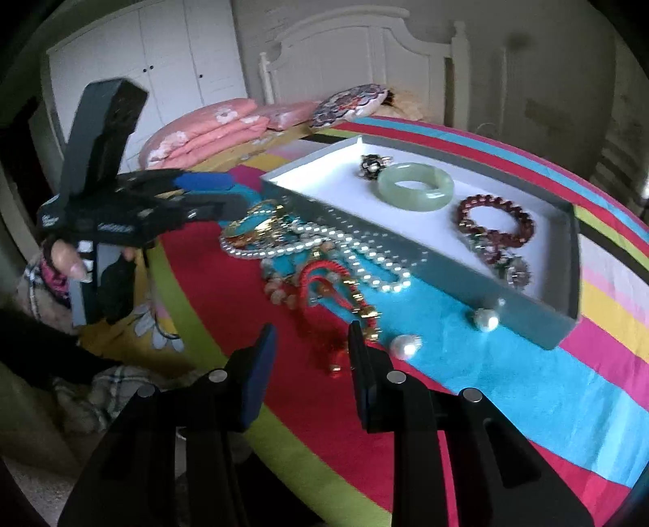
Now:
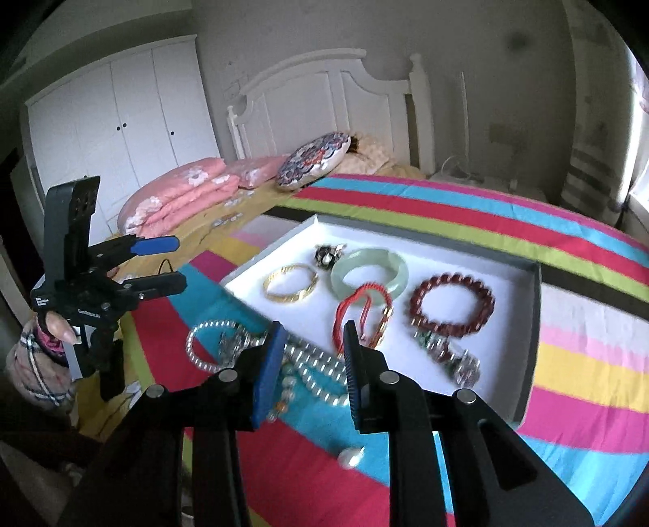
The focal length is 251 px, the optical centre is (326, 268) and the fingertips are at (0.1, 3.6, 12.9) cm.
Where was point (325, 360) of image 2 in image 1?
[375, 248]
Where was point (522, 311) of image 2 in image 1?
[560, 243]
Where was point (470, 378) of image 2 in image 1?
[521, 279]
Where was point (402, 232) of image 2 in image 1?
[446, 157]
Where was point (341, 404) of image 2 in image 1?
[391, 291]
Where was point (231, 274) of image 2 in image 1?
[274, 171]
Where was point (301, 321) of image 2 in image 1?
[350, 208]
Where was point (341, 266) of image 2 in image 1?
[389, 173]
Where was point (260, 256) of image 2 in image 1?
[303, 160]
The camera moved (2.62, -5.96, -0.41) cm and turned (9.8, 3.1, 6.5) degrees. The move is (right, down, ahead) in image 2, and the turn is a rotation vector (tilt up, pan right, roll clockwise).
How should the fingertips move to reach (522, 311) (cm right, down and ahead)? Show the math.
Match in image 1: (560, 243)
Lens distortion: too large to triangulate
Estimated depth ≈ 17.3 cm
Right of the camera ≈ 17.8 cm
Down from the camera ≈ 3.9 cm
From the fingertips = (right, down, depth) − fingertips = (17.8, 3.9, 17.3) − (0.1, 3.6, 12.9) = (17.7, 0.3, 4.4) cm
Between the fingers? no
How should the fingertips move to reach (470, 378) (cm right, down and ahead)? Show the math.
Match in image 1: (521, 279)
Lens distortion: too large to triangulate
Estimated depth ≈ 13.8 cm
Right of the camera ≈ 9.8 cm
Down from the camera ≈ 7.5 cm
From the fingertips = (right, down, depth) − fingertips = (9.8, 7.5, 13.8) − (0.1, 3.6, 12.9) = (9.7, 3.9, 0.9) cm
Between the fingers? no
